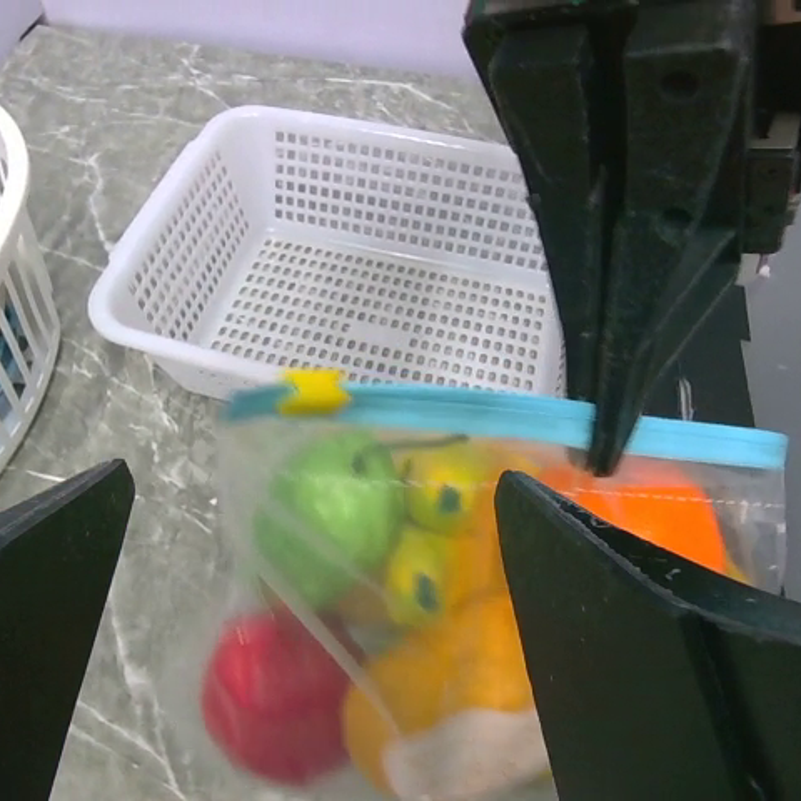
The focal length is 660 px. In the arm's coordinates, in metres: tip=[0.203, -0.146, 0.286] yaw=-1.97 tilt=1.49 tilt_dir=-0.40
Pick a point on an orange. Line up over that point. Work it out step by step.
Orange: pixel (651, 501)
Going straight down, the gripper lands at: (335, 711)
Error right in the picture ~ 0.103 m
Error up in the picture ~ 0.022 m
Picture right, in the arm's axes = (cos(yaw), sin(yaw)) = (cos(-1.97), sin(-1.97)) = (-0.389, -0.921)
Picture up, in the arm's axes = (-sin(yaw), cos(yaw)) = (0.921, -0.389)
Move = error right * picture right + error up * picture up = 0.103 * (-0.389, -0.921) + 0.022 * (0.921, -0.389) = (-0.020, -0.103) m
Goal = tip + move = (0.203, -0.146) + (-0.020, -0.103) = (0.183, -0.249) m
Distance to move = sqrt((-0.020)**2 + (-0.103)**2) = 0.105 m
Lined up before moving (within 0.02 m)? 0.105 >= 0.02, so no
